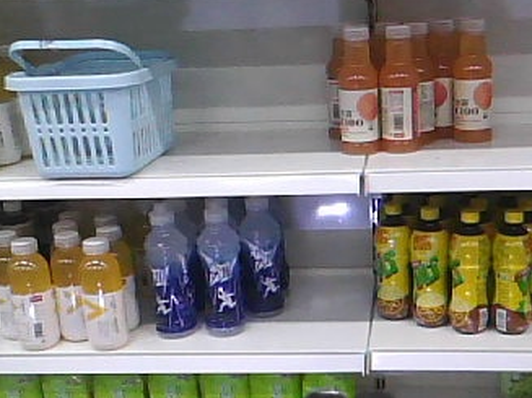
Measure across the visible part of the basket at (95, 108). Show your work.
True size ≈ 24.3 cm
Edges: (21, 108), (171, 108)
Size in the image = 171 - 21 = 150 px
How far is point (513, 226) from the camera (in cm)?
113.0
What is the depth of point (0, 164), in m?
1.31
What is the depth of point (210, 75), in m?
1.51
